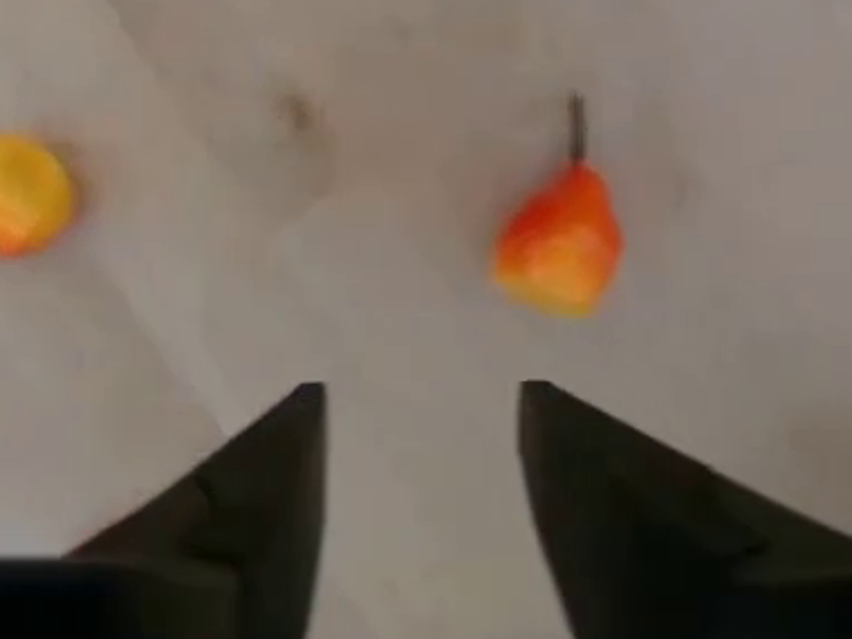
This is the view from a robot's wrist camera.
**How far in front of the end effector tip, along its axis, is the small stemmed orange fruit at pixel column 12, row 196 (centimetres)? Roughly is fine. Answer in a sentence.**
The forward distance from the fingertips along the gripper's pointing direction to the small stemmed orange fruit at pixel column 12, row 196 is 8 cm.

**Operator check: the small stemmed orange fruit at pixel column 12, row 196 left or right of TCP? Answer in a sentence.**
To center on the small stemmed orange fruit at pixel column 12, row 196, the arm must translate left.

